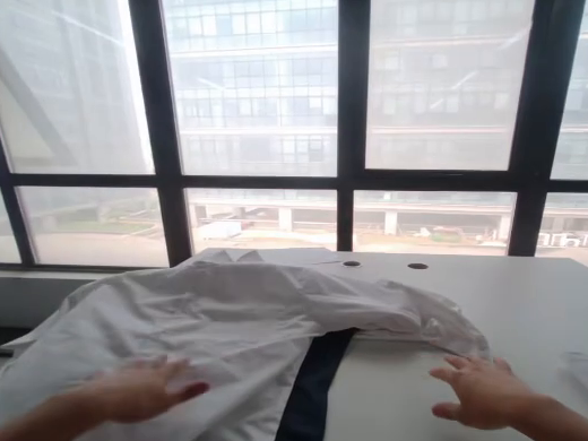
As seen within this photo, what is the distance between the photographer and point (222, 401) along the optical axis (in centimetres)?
44.7

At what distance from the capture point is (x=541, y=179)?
146.9 cm

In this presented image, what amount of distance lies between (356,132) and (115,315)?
120.4cm

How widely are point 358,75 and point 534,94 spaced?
28.73 inches

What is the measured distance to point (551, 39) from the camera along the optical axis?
4.317 ft

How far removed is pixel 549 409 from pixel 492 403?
5.0 centimetres

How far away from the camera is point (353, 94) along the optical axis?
1460mm

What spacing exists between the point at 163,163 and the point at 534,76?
5.462 feet

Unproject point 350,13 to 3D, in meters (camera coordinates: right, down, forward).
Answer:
(0.227, -1.067, 1.401)

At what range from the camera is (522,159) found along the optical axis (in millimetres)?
1460

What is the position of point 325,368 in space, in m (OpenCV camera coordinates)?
(0.049, 0.294, 0.533)

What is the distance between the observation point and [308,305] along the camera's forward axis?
26.26 inches

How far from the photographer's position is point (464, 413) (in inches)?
13.82

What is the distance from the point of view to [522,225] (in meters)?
1.510

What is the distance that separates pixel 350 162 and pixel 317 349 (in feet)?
3.571

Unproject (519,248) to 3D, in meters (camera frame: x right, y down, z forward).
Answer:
(1.051, 0.170, 1.560)

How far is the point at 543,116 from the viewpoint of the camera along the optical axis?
1.380 m
